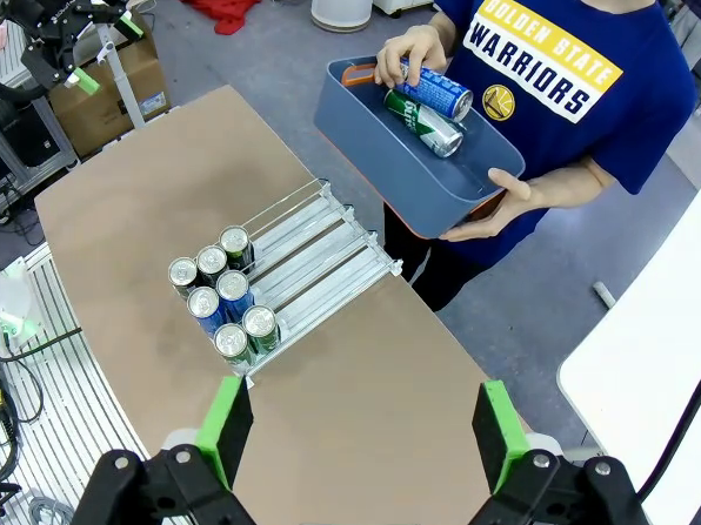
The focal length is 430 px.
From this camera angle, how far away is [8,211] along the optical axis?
1753 millimetres

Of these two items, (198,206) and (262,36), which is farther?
(262,36)

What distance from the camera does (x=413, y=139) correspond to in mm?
697

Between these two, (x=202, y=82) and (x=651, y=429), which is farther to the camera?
(x=202, y=82)

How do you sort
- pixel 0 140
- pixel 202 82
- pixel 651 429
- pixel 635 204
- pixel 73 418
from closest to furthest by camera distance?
pixel 651 429, pixel 73 418, pixel 0 140, pixel 635 204, pixel 202 82

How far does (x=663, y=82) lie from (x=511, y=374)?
54.25 inches

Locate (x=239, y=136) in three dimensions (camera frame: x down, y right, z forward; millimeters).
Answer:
(-311, -273, 1004)

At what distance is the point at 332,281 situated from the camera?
82.9 cm

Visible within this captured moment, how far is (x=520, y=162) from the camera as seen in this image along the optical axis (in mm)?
638

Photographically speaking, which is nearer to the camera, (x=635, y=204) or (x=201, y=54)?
(x=635, y=204)

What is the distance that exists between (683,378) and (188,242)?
3.420 ft

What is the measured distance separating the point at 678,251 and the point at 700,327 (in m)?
0.162

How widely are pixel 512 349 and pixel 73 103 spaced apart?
2.474m

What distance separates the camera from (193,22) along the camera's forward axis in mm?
2754

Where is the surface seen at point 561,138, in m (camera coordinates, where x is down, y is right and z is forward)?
(-0.201, 0.338, 0.612)

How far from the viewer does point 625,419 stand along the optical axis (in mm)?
581

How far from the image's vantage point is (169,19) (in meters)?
2.822

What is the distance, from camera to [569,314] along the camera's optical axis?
5.652ft

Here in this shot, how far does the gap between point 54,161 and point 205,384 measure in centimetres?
187.7

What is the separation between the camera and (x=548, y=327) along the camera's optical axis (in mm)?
1703

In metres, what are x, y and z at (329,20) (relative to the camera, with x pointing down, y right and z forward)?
(-1.604, -0.131, 2.531)

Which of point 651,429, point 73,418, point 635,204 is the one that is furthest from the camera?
point 635,204

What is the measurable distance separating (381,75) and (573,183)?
36.0 centimetres
